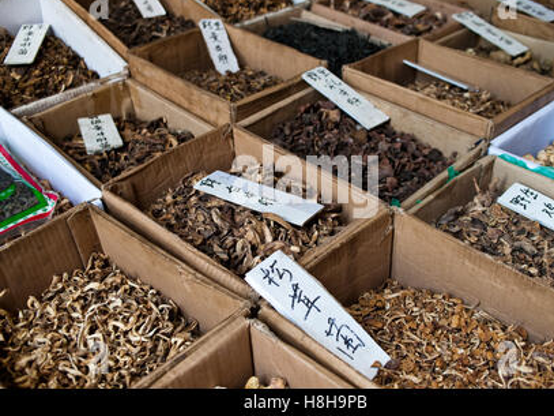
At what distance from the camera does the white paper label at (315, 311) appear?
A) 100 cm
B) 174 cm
A) 100 cm
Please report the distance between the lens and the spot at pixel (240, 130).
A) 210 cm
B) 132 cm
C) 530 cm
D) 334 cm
B) 132 cm
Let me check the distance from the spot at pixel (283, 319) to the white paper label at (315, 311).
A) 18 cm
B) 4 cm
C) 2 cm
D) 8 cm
B) 4 cm
